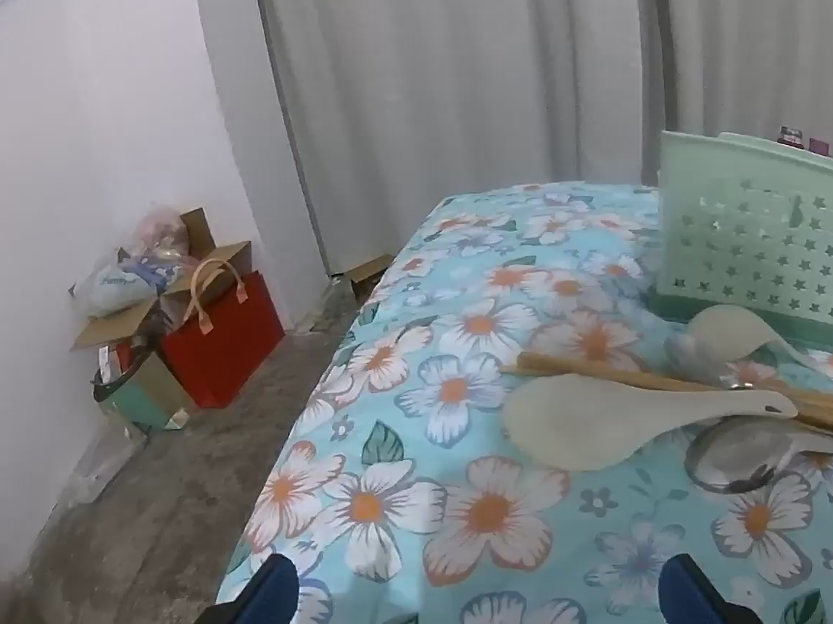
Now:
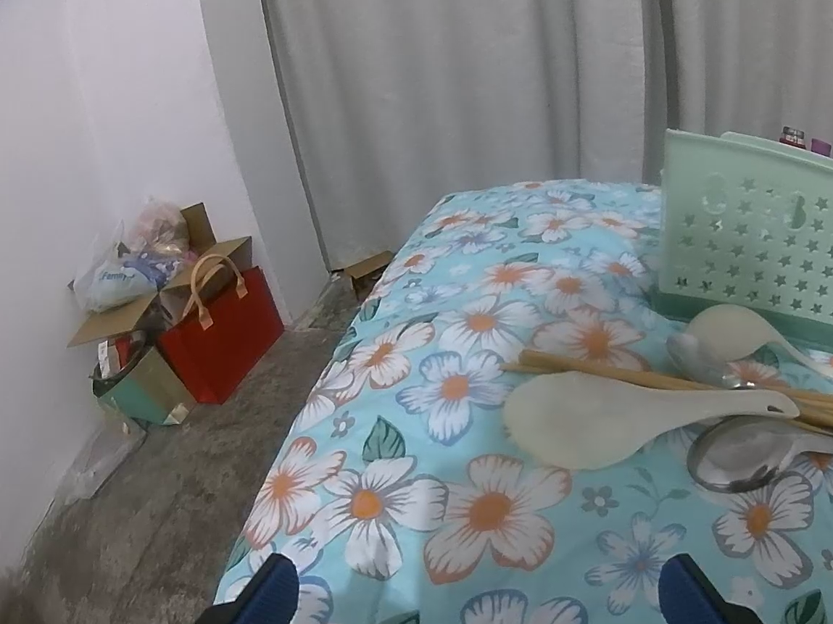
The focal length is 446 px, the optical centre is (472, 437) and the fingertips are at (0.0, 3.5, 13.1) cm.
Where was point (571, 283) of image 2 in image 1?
[570, 285]
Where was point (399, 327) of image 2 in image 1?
[397, 330]
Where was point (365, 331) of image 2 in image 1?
[364, 335]
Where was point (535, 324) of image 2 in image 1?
[533, 326]
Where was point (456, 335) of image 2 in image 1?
[455, 338]
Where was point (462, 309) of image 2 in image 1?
[460, 311]
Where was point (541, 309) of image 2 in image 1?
[540, 311]
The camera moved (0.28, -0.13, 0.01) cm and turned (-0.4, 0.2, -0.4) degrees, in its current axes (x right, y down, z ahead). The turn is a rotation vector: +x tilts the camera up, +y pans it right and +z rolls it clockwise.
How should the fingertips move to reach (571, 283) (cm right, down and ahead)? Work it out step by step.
Match in image 1: (570, 285)
Lens distortion: small
Without the rotation = (570, 285) rotated by (0.4, -0.2, 0.4) degrees = (570, 282)
Parallax in x = 570 − 571 = -1 px, too small to triangulate
Estimated depth ≈ 28.8 cm
Right of the camera ≈ 6.8 cm
Down from the camera ≈ -10.5 cm
Offset = (right, down, depth) − fingertips = (6.8, -10.5, 28.8) − (0.0, 3.5, 13.1) = (6.8, -14.0, 15.7) cm
Between the fingers? no
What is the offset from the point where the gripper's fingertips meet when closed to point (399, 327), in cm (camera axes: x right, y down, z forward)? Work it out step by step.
Match in image 1: (397, 330)
Lens distortion: small
Without the rotation = (397, 330) rotated by (0.4, -0.2, 0.4) degrees = (396, 326)
Parallax in x = 396 − 399 = -3 px, too small to triangulate
Estimated depth ≈ 28.4 cm
Right of the camera ≈ -4.9 cm
Down from the camera ≈ -7.2 cm
Offset = (right, down, depth) − fingertips = (-4.9, -7.2, 28.4) − (0.0, 3.5, 13.1) = (-4.9, -10.7, 15.3) cm
Between the fingers? no
